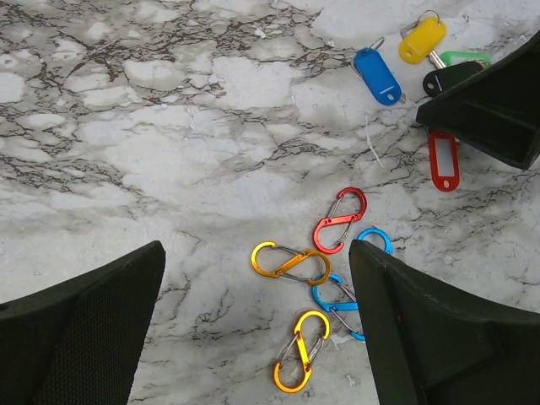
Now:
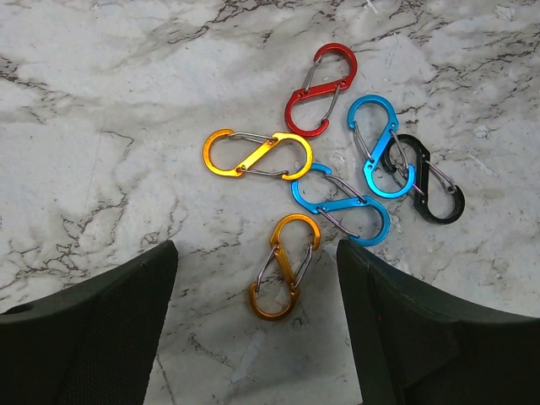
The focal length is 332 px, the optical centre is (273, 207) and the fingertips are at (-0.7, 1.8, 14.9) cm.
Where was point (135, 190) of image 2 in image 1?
[197, 278]
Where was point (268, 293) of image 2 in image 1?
[286, 369]
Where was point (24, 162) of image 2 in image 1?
[117, 247]
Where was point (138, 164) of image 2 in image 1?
[202, 258]
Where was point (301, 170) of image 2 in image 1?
[321, 277]
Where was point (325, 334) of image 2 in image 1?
out of view
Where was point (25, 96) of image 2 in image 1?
[125, 198]
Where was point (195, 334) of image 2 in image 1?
[227, 398]
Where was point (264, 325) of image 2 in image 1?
[281, 395]
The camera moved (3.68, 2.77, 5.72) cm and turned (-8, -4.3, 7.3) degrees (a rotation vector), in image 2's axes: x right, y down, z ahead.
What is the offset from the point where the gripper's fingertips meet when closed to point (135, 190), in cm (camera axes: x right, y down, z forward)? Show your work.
Same point in image 1: (197, 278)
Lens distortion: small
With the camera's turn undone = (197, 278) rotated by (8, 4.3, -7.3) degrees = (230, 237)
Disparity in x = 230 - 135 = 95 px
Pixels from centre = 230 - 273 = -43 px
Depth = (focal length * move right - pixels from centre * move ahead) / disparity = (332 * 3.68 - (-43) * 5.72) / 95 = (1221.76 - (-245.96)) / 95 = 1467.72 / 95 = 15.4 cm
Right of the camera = (x - centre x) * depth / focal length = (135 - 273) * 15.4 / 332 = -6.4 cm
Down from the camera = (y - centre y) * depth / focal length = (190 - 207) * 15.4 / 332 = -0.8 cm
From the fingertips = (right, down, depth) - fingertips = (-6.4, -0.8, 15.4) - (-0.7, 1.8, 14.9) = (-5.7, -2.6, 0.5) cm
Between the fingers? no
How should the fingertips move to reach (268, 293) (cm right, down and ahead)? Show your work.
Same point in image 1: (286, 369)
Lens distortion: small
With the camera's turn undone = (286, 369) rotated by (8, 4.3, -7.3) degrees = (326, 312)
Disparity in x = 326 - 268 = 58 px
Pixels from centre = 326 - 273 = 53 px
Depth = (focal length * move right - pixels from centre * move ahead) / disparity = (332 * 3.68 - 53 * 5.72) / 58 = (1221.76 - 303.16) / 58 = 918.6 / 58 = 15.8 cm
Right of the camera = (x - centre x) * depth / focal length = (268 - 273) * 15.8 / 332 = -0.2 cm
Down from the camera = (y - centre y) * depth / focal length = (293 - 207) * 15.8 / 332 = 4.1 cm
From the fingertips = (right, down, depth) - fingertips = (-0.2, 4.1, 15.8) - (-0.7, 1.8, 14.9) = (0.5, 2.3, 0.9) cm
Between the fingers? no
